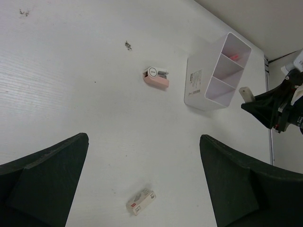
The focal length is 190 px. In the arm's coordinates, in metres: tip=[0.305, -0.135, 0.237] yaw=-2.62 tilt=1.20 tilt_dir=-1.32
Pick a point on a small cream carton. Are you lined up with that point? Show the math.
Small cream carton: at (141, 202)
Where the gripper would land if lowered vertically: (76, 149)
Error right in the picture ≈ 0.118 m
Error up in the picture ≈ -0.096 m
Picture right, in the arm's axes = (cos(yaw), sin(yaw)) = (cos(-2.62), sin(-2.62)) = (-0.867, -0.498)
Picture up, in the arm's axes = (-sin(yaw), cos(yaw)) = (0.498, -0.867)
Move = error right × picture right + error up × picture up = 0.118 × (-0.867, -0.498) + (-0.096) × (0.498, -0.867) = (-0.150, 0.024) m
New position = tip + move = (0.305, -0.135) + (-0.150, 0.024) = (0.155, -0.111) m
Distance to move = √((-0.150)² + 0.024²) = 0.152 m
Lined up (within 0.02 m)? 0.152 ≥ 0.02, so no
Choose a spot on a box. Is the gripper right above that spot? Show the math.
Box: at (196, 85)
Where the gripper would land if lowered vertically: (76, 149)
Error right in the picture ≈ 0.258 m
Error up in the picture ≈ 0.163 m
Picture right, in the arm's axes = (cos(yaw), sin(yaw)) = (cos(-2.62), sin(-2.62)) = (-0.867, -0.498)
Picture up, in the arm's axes = (-sin(yaw), cos(yaw)) = (0.498, -0.867)
Move = error right × picture right + error up × picture up = 0.258 × (-0.867, -0.498) + 0.163 × (0.498, -0.867) = (-0.143, -0.270) m
New position = tip + move = (0.305, -0.135) + (-0.143, -0.270) = (0.162, -0.405) m
Distance to move = √((-0.143)² + (-0.270)²) = 0.306 m
Lined up (within 0.02 m)? 0.306 ≥ 0.02, so no
